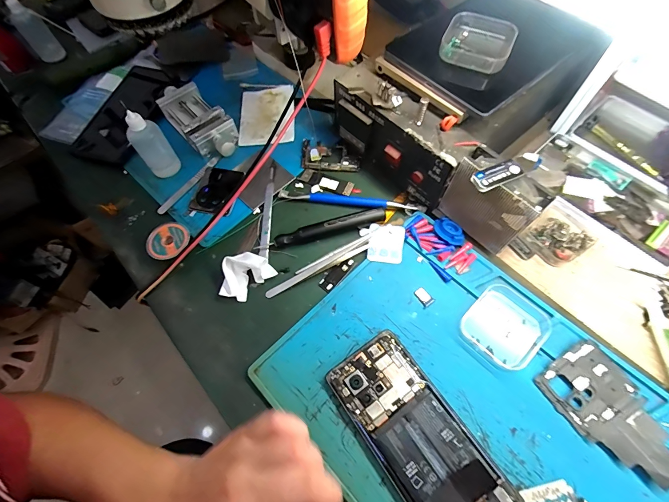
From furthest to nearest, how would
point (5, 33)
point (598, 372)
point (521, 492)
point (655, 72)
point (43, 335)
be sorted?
point (43, 335), point (5, 33), point (655, 72), point (598, 372), point (521, 492)

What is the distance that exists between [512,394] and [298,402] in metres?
0.186

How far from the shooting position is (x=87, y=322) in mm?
1060

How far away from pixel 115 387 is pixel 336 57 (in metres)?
1.124

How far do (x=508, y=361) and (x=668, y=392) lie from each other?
132mm

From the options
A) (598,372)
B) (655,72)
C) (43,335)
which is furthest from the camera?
(43,335)

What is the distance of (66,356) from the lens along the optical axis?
1.007 metres

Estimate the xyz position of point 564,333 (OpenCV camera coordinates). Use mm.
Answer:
(211, 76, 296)

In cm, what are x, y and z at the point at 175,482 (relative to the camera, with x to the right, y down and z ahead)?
(-11.5, 16.7, 23.2)

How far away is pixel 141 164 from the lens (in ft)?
1.319

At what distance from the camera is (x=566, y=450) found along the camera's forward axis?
0.260 metres

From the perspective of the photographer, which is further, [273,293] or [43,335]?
[43,335]

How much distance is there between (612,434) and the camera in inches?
10.21

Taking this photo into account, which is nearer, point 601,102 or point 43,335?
point 601,102

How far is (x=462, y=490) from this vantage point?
9.63 inches

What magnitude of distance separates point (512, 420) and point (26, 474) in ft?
1.304

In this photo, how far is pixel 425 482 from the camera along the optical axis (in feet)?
0.813

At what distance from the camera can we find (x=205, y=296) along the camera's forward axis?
329mm

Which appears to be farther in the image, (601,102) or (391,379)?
(601,102)

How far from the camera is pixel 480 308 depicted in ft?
1.018

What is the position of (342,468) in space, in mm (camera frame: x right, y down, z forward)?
(6, 176, 261)

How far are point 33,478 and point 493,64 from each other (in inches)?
20.54

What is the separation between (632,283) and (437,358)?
0.218m
